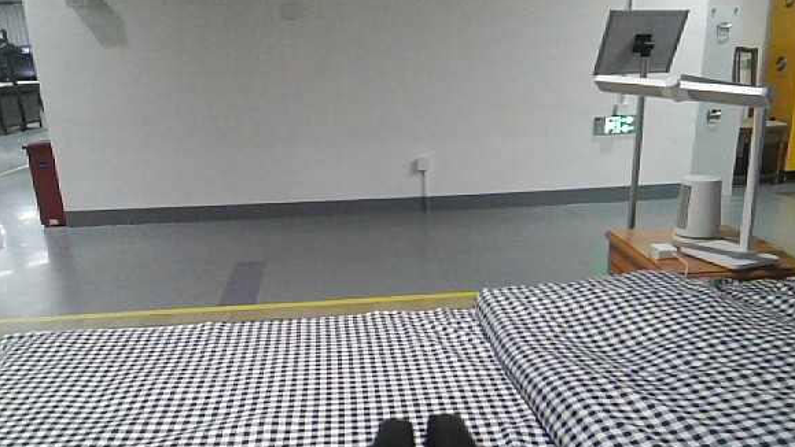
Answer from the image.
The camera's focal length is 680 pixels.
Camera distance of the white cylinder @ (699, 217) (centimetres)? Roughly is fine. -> The depth is 197 cm.
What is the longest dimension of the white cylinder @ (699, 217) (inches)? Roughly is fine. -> Around 7 in long.
